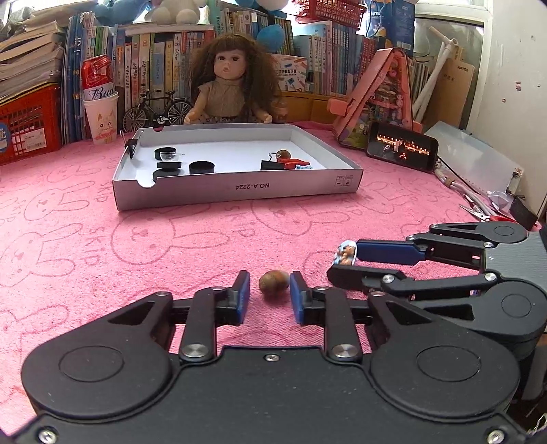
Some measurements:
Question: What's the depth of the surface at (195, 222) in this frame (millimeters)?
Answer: 237 millimetres.

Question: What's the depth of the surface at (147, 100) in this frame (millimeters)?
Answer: 490 millimetres.

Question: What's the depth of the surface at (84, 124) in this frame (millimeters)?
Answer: 422 millimetres.

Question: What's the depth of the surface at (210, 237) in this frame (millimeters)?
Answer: 220 millimetres.

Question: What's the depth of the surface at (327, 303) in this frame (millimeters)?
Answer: 91 millimetres.

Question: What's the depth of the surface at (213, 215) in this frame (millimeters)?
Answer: 249 millimetres.

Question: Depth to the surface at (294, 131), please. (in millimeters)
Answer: 488 millimetres.

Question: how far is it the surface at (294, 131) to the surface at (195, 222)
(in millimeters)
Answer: 327 millimetres.

